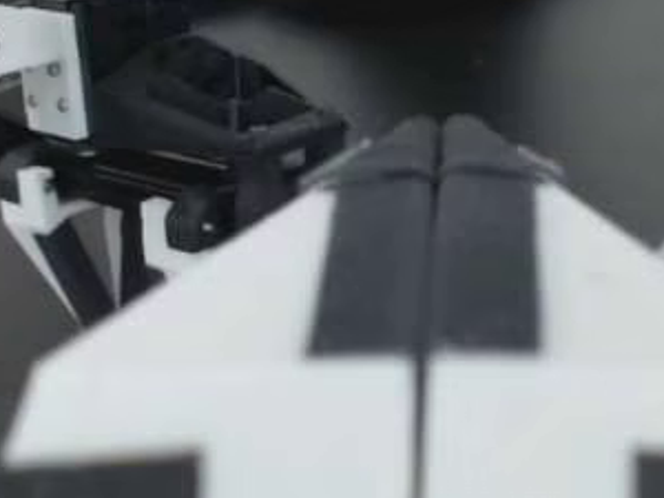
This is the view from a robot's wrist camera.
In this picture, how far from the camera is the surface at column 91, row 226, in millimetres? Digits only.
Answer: 635
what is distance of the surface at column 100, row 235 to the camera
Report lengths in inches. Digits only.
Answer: 24.8
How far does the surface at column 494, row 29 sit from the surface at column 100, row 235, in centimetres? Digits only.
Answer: 23.8
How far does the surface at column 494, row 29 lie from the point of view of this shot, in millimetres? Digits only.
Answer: 729
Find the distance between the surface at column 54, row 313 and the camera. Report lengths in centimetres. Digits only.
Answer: 60.7
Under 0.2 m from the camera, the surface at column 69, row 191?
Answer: no
